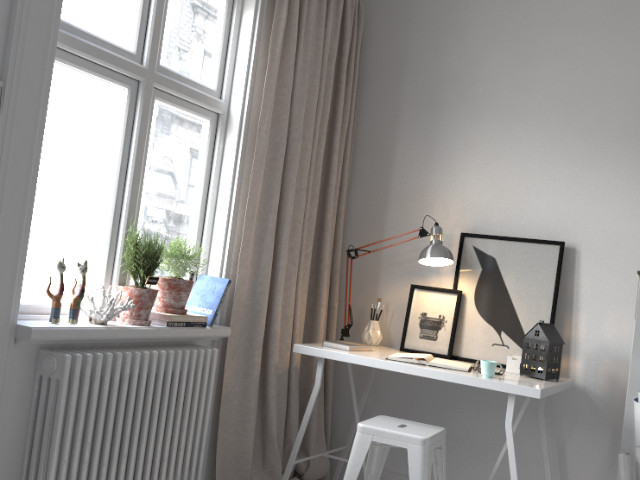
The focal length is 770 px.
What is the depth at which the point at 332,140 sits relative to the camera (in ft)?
12.8

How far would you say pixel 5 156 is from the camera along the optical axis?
7.61 ft

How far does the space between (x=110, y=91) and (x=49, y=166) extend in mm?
401

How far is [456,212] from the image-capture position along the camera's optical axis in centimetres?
382

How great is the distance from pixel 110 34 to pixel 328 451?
2.16 meters

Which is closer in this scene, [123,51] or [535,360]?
[123,51]

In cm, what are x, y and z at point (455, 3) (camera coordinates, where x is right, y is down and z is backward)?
(69, -122, -394)

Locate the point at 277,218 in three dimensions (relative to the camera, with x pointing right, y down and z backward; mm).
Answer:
(-195, -97, -3524)

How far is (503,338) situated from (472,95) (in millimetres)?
1220

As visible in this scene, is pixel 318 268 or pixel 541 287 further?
pixel 318 268

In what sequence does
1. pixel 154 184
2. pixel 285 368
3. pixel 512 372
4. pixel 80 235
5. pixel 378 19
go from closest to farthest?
pixel 80 235, pixel 154 184, pixel 512 372, pixel 285 368, pixel 378 19

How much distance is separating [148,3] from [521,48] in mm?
1821

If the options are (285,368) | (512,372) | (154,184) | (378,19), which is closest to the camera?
(154,184)

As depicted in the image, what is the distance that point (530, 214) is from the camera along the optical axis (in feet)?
12.0

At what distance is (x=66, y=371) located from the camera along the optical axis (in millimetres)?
2464

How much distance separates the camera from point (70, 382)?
251 centimetres

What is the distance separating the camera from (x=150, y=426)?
2.87m

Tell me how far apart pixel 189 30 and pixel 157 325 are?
4.09 feet

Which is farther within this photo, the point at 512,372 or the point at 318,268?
the point at 318,268

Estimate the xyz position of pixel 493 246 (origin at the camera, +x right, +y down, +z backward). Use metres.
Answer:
(0.83, 0.03, -3.67)

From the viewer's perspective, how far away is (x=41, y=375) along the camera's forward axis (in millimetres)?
2522

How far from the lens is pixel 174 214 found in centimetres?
325

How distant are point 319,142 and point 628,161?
144cm
